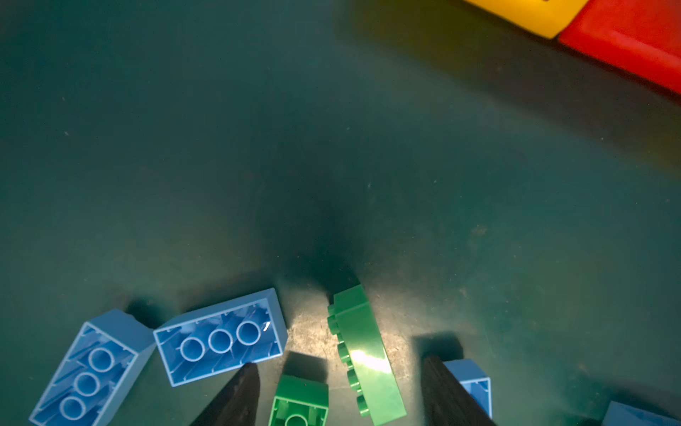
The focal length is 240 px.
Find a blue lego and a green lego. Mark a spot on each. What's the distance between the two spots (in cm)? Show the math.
Blue lego: pixel (107, 355), depth ≈ 13.7 cm
Green lego: pixel (301, 398), depth ≈ 14.3 cm
Gap in the image plane ≈ 11.5 cm
Depth gap = 14.3 - 13.7 = 0.6 cm
Distance = √(gap in the image plane² + depth gap²) = √(11.5² + 0.6²) = 11.5 cm
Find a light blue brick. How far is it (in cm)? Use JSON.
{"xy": [476, 382], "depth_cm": 14.5}
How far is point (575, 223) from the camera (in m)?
0.155
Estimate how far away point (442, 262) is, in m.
0.155
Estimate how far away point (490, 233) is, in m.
0.154
